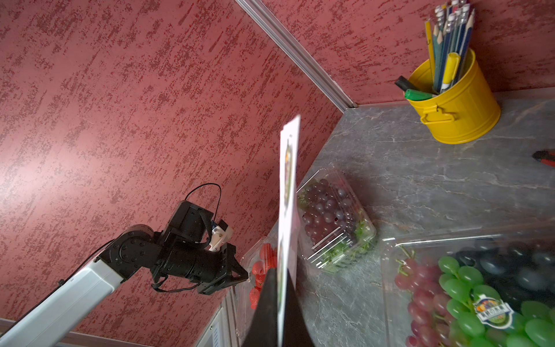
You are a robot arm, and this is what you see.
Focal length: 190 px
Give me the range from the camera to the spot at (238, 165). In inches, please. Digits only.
24.6
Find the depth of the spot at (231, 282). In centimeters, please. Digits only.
41.6
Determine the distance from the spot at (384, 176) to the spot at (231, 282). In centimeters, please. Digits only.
39.2
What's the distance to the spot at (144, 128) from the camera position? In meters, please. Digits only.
0.519
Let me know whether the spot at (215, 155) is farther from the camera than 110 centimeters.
No.
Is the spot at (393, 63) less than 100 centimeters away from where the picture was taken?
Yes.
